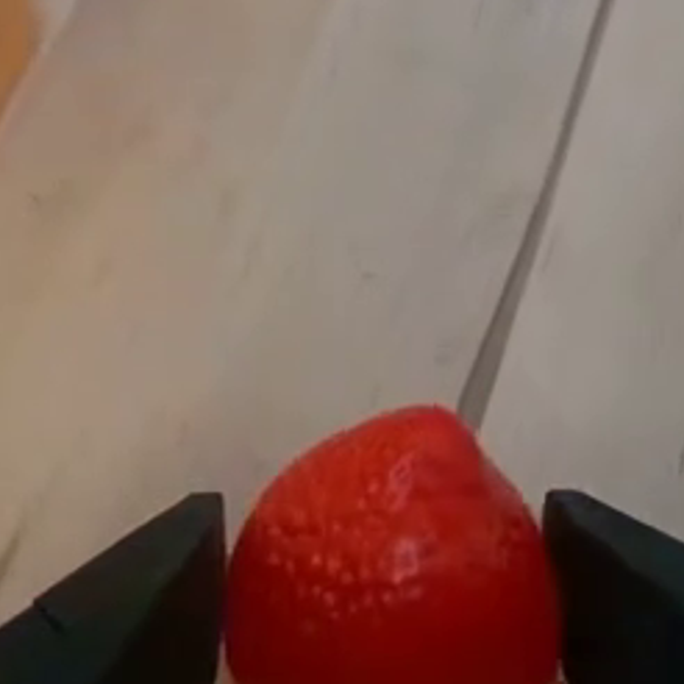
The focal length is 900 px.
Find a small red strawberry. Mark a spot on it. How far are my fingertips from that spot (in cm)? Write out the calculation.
Where the fingertips would meet: pixel (391, 524), depth ~ 11.0 cm
Small red strawberry: pixel (390, 576), depth ~ 9.1 cm
Forward = object depth - fingertip depth = 9.1 - 11.0 = -1.9 cm
Right of the fingertips ~ -0.2 cm
Down from the fingertips ~ 0.2 cm
Total distance = sqrt(forward**2 + right**2 + down**2) = sqrt((-1.9)**2 + (-0.2)**2 + 0.2**2) = 1.9 cm
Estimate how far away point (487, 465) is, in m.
0.102
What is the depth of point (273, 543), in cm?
9.7
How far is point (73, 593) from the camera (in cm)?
7.6
